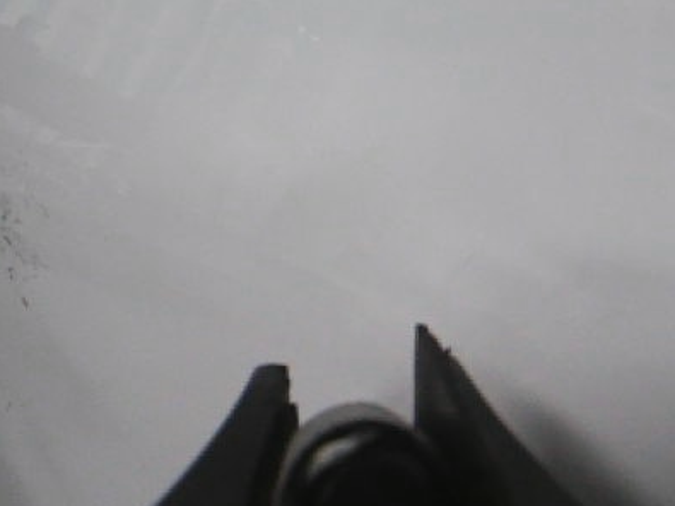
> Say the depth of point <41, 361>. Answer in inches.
Around 15.6 in
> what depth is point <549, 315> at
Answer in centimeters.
Around 16.3 cm
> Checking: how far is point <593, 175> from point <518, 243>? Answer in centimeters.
Around 2.3 cm
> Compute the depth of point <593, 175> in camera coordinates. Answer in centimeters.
Around 14.8 cm
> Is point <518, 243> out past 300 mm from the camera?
No
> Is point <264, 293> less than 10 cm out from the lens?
No
